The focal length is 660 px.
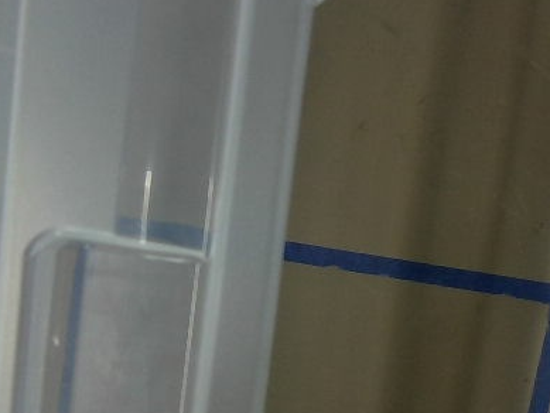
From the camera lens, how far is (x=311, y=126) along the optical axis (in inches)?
12.53

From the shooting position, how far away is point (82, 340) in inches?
12.97

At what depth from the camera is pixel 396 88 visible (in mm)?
314

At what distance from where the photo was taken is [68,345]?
1.083 feet

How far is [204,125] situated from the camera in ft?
1.051

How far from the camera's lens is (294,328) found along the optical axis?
0.328 meters

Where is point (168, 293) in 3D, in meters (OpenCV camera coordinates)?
(-0.052, 0.043, 0.327)

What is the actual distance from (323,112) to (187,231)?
88 millimetres

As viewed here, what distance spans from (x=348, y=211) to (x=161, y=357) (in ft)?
0.384

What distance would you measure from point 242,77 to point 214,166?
45 mm

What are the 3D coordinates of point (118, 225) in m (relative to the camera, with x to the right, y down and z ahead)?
(-0.076, 0.009, 0.325)

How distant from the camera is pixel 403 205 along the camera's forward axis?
1.046 ft

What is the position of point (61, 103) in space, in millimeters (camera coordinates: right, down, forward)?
(-101, -48, 322)

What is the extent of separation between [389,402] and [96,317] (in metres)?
0.152

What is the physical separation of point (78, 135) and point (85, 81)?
2.6 cm

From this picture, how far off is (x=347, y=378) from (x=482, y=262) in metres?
0.090

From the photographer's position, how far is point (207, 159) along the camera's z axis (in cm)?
32.2

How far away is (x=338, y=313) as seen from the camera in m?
0.326
